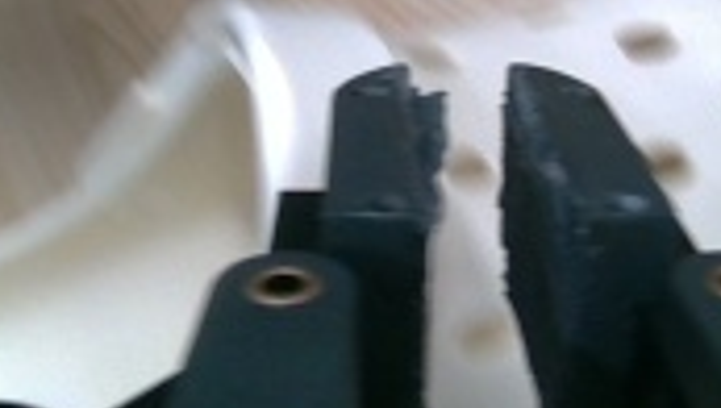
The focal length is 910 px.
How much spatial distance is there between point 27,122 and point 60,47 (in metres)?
0.030

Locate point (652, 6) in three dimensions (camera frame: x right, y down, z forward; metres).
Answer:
(0.055, -0.037, 0.166)

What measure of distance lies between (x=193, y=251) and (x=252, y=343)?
0.163 metres

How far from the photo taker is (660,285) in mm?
76

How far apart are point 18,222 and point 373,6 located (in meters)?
0.126

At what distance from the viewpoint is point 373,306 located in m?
0.081

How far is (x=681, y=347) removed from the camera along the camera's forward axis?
7.1 centimetres

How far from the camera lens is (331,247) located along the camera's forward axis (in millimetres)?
80

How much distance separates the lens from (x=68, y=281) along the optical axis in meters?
0.233

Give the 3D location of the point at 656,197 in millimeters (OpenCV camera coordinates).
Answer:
(26, -1, 78)

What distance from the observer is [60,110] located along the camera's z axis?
0.970 feet

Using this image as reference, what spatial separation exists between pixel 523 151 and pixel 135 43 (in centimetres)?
23.1

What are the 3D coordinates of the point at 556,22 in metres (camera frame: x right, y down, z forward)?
(0.038, -0.035, 0.172)

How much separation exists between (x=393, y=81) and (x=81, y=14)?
235mm

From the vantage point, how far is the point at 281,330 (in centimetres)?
6.9

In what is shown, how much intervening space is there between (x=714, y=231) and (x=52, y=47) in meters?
0.243

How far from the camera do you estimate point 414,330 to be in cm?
8.2

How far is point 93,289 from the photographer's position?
0.759ft
